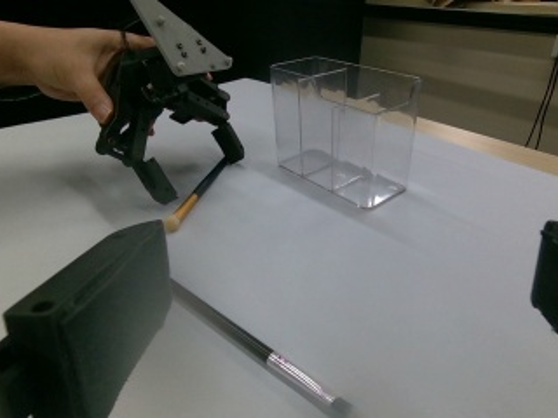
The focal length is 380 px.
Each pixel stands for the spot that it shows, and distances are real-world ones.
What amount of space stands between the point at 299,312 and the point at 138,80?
0.234 metres

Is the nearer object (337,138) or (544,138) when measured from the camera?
(337,138)

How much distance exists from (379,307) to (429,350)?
39mm

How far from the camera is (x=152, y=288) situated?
83 mm

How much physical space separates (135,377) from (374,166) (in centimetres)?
21.0

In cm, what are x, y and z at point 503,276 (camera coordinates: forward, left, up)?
(23.5, -14.7, -4.4)

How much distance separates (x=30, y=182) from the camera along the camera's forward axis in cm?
40.2

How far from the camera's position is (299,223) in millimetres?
305

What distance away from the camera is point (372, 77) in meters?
0.326

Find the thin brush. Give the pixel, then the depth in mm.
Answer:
(251, 347), 206 mm

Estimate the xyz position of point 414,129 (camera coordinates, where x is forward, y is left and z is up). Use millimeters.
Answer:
(304, -112, 66)

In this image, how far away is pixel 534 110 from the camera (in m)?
1.245

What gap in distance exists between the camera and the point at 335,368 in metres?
0.191

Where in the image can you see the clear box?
(342,131)

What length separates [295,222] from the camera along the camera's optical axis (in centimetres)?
30.7

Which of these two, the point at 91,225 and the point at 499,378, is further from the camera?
the point at 91,225

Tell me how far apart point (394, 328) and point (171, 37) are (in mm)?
269

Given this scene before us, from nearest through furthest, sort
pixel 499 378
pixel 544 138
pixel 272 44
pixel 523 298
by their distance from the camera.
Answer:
pixel 499 378 → pixel 523 298 → pixel 272 44 → pixel 544 138

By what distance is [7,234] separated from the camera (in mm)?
323
